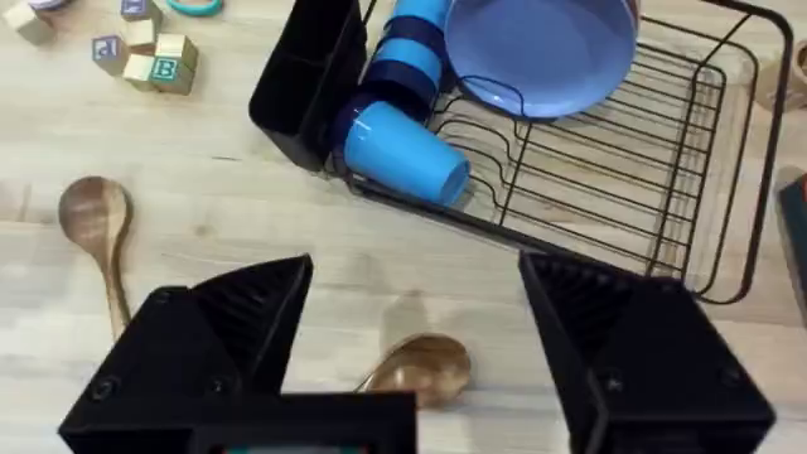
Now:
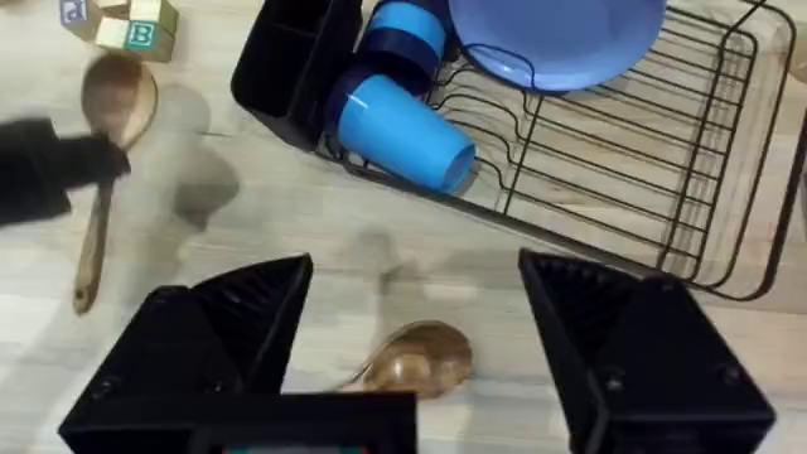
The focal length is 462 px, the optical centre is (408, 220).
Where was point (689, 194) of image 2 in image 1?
[671, 212]
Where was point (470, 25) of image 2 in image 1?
[464, 58]
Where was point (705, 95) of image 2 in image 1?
[681, 122]
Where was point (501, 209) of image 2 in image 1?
[496, 222]
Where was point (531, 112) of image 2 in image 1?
[521, 138]
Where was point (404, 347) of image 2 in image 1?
[404, 359]
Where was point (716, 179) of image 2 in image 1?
[696, 198]
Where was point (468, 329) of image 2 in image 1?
[467, 341]
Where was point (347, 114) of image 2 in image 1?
[352, 136]
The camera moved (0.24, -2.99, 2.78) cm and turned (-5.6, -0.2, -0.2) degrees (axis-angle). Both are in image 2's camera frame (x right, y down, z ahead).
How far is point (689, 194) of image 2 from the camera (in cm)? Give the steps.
In image 1: (671, 212)
Lens distortion: small
Corrected for the turn = (671, 212) rotated by (5.6, 0.2, 0.2) degrees = (675, 167)
Disparity in y = 167 - 194 = -27 px
Pixels from centre = 167 - 220 = -53 px
Depth = (focal length * move down - pixels from centre * move ahead) / disparity = (462 * (-2.99) - (-53) * 2.78) / (-27) = (-1381.38 - (-147.34)) / (-27) = -1234.04 / (-27) = 45.7 cm
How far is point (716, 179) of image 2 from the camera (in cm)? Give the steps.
In image 1: (696, 198)
Lens distortion: small
Corrected for the turn = (696, 198) rotated by (5.6, 0.2, 0.2) degrees = (701, 153)
Disparity in y = 153 - 179 = -26 px
Pixels from centre = 153 - 220 = -67 px
Depth = (focal length * move down - pixels from centre * move ahead) / disparity = (462 * (-2.99) - (-67) * 2.78) / (-26) = (-1381.38 - (-186.26)) / (-26) = -1195.12 / (-26) = 46.0 cm
